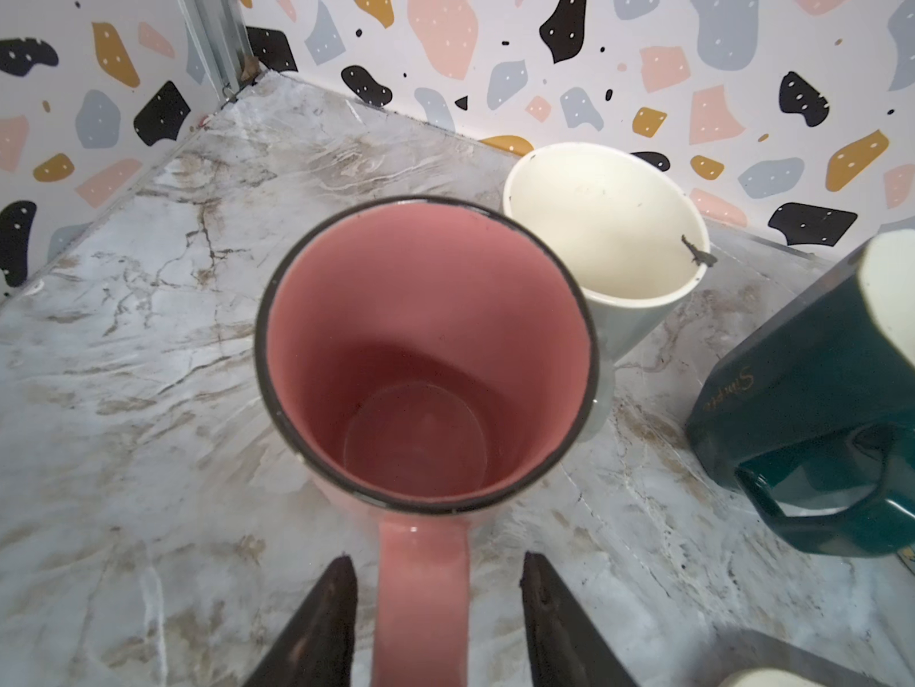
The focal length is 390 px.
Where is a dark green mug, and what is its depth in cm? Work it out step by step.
Pixel: (843, 418)
Edges: (842, 261), (842, 555)
Span in pixels = 555 - 261 = 294 px
Physical span ≈ 9.8 cm
Depth = focal length * physical span / span in pixels = 390 * 9.8 / 294 = 13.0 cm
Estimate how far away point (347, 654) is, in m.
0.085
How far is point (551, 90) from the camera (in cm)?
31.0
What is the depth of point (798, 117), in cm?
27.3
